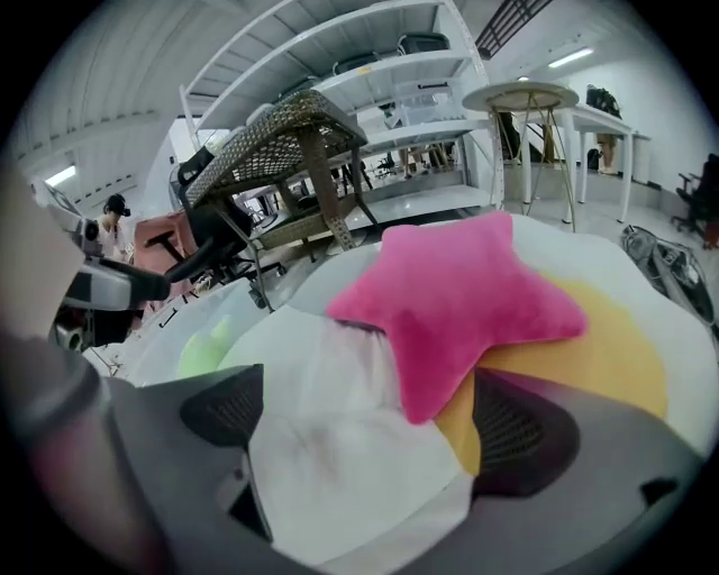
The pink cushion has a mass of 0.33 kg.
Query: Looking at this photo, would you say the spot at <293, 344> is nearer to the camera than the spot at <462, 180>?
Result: yes
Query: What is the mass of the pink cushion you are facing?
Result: The pink cushion has a mass of 0.33 kg.
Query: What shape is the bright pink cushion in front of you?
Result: A five-pointed star
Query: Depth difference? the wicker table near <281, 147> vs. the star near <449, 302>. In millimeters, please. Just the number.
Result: 316
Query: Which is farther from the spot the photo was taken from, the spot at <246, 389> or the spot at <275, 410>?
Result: spot at <275, 410>
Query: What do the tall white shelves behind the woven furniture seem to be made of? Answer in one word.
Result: Metal
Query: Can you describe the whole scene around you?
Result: I'm in a bright indoor workspace, with a pink star-shaped cushion lying on a white and yellow one in front of my gripper. Behind them are a piece of woven furniture, a tall white shelving unit and a round-topped table with thin legs. A person wearing a dark headset is in the background on the left.
